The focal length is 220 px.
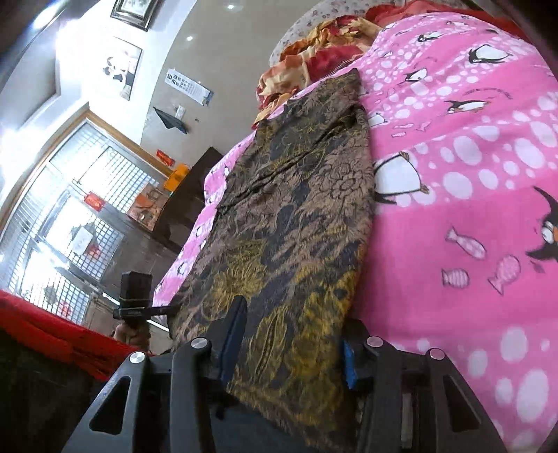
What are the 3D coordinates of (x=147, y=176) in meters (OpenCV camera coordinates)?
(-1.685, -0.885, 2.234)

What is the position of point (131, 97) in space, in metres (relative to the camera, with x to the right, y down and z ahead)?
(-1.615, -1.616, 1.466)

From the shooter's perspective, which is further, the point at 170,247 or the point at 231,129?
the point at 170,247

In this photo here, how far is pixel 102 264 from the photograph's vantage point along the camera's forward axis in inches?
70.21

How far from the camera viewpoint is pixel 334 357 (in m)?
0.09

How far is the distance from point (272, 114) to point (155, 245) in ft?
7.26

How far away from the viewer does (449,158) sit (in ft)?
0.33

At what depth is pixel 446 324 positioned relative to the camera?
72mm

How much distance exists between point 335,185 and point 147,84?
2337 mm

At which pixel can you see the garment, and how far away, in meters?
[296, 215], 0.209 meters

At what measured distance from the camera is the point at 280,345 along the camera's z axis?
0.375 feet

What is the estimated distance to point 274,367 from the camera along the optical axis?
108 millimetres

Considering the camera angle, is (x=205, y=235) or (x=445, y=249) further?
(x=205, y=235)

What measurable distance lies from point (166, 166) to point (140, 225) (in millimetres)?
839

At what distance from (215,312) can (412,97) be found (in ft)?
1.09

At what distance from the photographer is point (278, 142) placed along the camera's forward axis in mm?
405

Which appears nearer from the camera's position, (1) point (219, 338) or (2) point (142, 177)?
(1) point (219, 338)

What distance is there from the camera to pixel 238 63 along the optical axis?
43.98 inches
